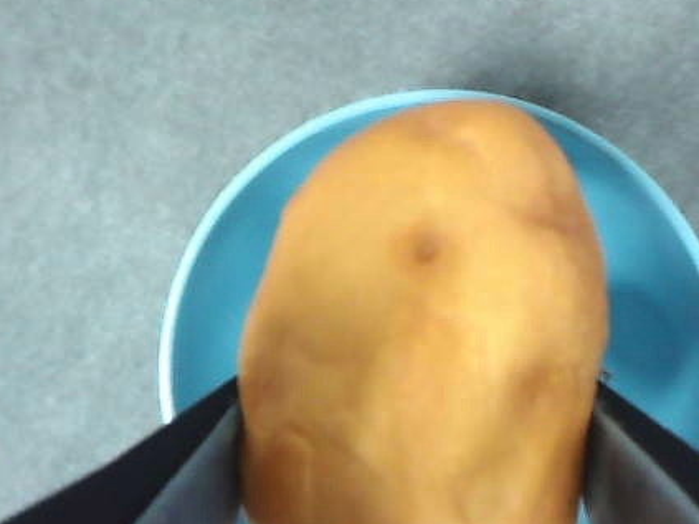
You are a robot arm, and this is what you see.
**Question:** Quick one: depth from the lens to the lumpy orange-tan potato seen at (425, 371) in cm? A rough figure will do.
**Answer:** 9 cm.

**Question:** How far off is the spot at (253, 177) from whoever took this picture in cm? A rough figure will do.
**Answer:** 17 cm.

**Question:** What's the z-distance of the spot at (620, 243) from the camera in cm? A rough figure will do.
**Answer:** 17 cm.

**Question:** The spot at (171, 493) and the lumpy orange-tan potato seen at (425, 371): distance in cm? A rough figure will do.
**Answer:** 3 cm.

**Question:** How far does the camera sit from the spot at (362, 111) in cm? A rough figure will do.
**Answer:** 16 cm.

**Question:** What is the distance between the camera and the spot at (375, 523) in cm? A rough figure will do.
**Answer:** 9 cm.

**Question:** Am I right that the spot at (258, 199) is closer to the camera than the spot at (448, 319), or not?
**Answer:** No.

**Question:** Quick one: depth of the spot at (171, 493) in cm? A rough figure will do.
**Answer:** 9 cm.

